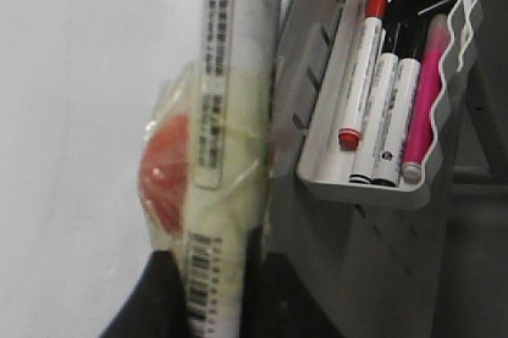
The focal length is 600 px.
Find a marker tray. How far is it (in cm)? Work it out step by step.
Location: (324, 167)
Opposite edges: (337, 29), (469, 68)
Size in the image = √((469 - 337)² + (68 - 29)²) = 138 px
True size ≈ 10.1 cm
Depth = focal length × true size / size in the image = 600 × 10.1 / 138 = 43.9 cm
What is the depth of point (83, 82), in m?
0.249
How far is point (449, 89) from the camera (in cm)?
41.9
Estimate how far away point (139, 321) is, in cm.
8.6
